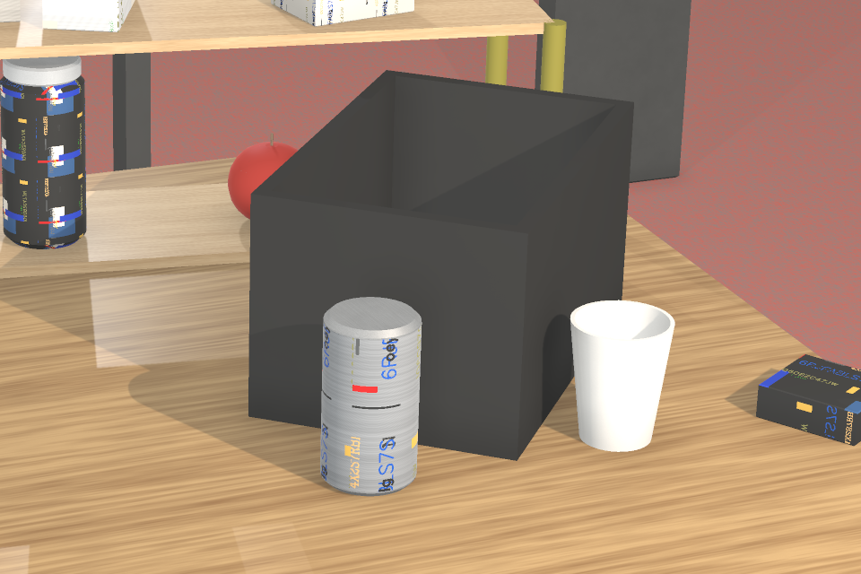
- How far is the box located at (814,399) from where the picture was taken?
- Its depth is about 2.09 m.
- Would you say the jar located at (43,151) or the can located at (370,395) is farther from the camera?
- The jar, by depth.
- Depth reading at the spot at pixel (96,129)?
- Its depth is about 5.14 m.
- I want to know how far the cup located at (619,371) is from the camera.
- Around 2.03 m.
